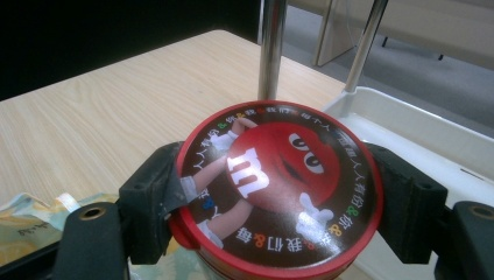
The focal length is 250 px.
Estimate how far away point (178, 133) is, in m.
0.349
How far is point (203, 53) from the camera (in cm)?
52.2
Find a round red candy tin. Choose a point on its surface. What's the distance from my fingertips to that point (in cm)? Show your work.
Where the fingertips would meet: pixel (266, 154), depth ≈ 11.2 cm
Round red candy tin: pixel (279, 218), depth ≈ 7.0 cm
Ahead = object depth − fingertip depth = 7.0 − 11.2 = -4.2 cm
Right of the fingertips ≈ 0.0 cm
Down from the fingertips ≈ 1.5 cm
Distance = √(ahead² + right² + down²) = √((-4.2)² + 0.0² + 1.5²) = 4.5 cm
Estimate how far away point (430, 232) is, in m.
0.069
